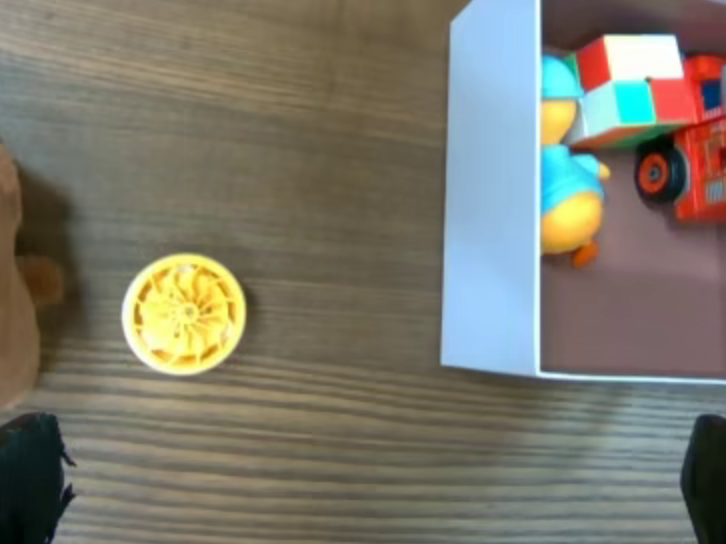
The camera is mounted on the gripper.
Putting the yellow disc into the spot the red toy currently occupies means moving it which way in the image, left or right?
right

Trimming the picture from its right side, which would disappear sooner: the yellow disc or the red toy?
the red toy

